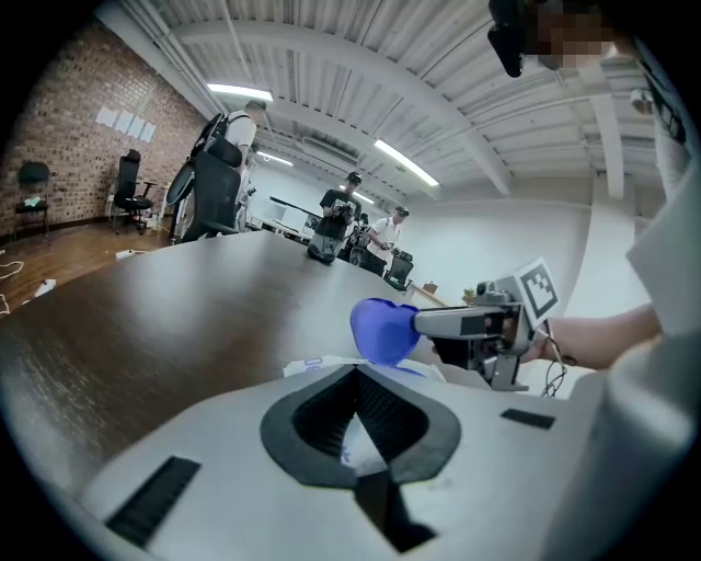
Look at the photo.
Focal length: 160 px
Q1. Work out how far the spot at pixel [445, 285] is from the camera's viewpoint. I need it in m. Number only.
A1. 2.76

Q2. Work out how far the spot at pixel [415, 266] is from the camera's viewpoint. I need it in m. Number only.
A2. 3.60

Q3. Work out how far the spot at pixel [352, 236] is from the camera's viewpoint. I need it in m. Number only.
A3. 3.36

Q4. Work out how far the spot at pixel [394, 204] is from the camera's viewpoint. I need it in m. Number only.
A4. 4.95

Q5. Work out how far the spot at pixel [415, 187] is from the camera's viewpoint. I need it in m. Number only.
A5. 3.90

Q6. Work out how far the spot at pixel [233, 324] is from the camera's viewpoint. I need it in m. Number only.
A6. 0.16

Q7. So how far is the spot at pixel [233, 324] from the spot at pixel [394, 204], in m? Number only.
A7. 5.62

